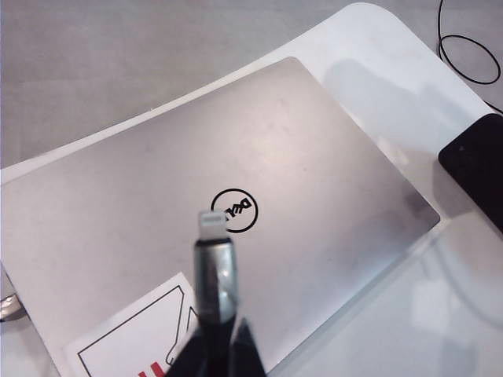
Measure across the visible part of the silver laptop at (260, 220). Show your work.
Physical size: about 32.4 cm
Edges: (34, 323), (389, 162)
Size in pixels = sqrt((389 - 34)^2 + (323 - 162)^2) = 390 px
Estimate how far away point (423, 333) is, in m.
0.308
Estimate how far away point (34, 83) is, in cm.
111.9
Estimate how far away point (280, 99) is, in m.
0.363
